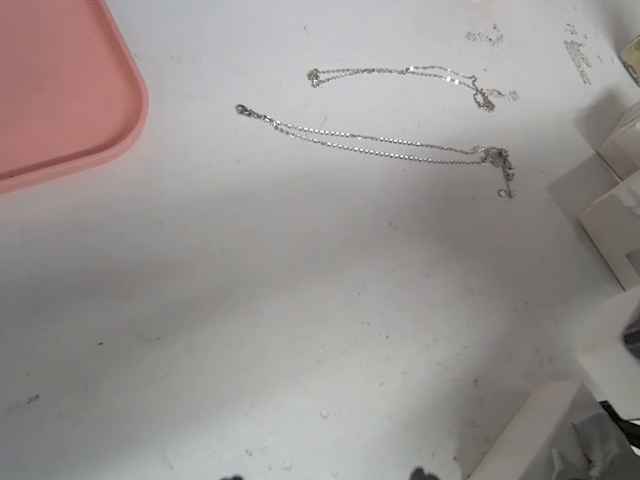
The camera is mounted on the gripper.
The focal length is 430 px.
[INFO] measured depth of the spot at (126, 430) (centimeters): 18
[INFO] the spot at (17, 245) z distance from camera (centimeters): 19
[INFO] the spot at (13, 87) distance to camera (centimeters): 21
[INFO] the spot at (51, 200) distance to camera (centimeters): 20
[INFO] measured depth of the spot at (624, 157) (centimeters): 34
[INFO] the spot at (142, 380) distance from viewpoint (centimeters): 19
[INFO] camera-to-spot at (554, 229) distance (centimeters): 30
